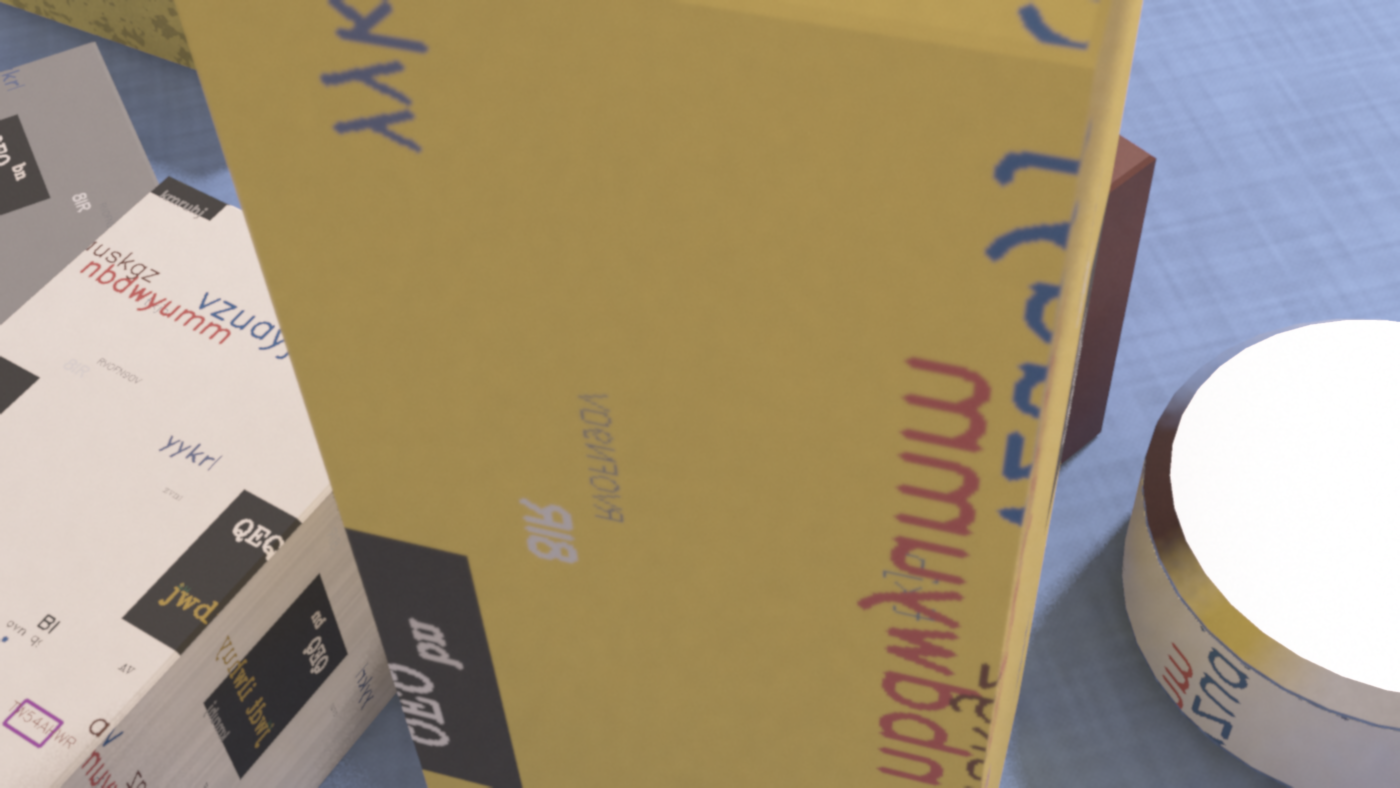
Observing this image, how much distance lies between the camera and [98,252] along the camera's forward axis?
323 millimetres

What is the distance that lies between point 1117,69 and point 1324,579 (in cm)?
15.6

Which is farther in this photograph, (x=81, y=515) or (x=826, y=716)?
(x=81, y=515)

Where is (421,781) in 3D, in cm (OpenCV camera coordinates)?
(-4.8, 6.7, 32.6)

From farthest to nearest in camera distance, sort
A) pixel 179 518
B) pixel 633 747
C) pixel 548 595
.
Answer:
pixel 179 518 > pixel 633 747 > pixel 548 595

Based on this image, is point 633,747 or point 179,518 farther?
point 179,518

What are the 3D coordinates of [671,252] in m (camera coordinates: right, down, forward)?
(-0.002, -0.012, 0.156)

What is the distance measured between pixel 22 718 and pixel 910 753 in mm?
132

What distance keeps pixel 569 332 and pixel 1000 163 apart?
0.153 feet

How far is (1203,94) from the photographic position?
0.428 metres

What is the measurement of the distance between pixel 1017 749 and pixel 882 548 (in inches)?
6.21

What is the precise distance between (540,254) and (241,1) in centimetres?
3.2

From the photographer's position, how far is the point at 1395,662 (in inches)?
11.54

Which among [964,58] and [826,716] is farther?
[826,716]

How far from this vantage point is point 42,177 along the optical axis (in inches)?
15.17

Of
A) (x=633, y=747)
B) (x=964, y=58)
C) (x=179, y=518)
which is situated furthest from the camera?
(x=179, y=518)

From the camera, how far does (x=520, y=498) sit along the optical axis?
19.1 centimetres

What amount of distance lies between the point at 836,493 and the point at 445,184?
0.046m

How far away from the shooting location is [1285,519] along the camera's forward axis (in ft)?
1.020

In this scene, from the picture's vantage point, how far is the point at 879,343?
157 mm

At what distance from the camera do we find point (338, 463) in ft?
0.643

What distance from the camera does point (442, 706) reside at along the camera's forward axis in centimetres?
23.3

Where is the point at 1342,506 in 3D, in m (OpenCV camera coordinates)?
(0.106, 0.019, 0.312)
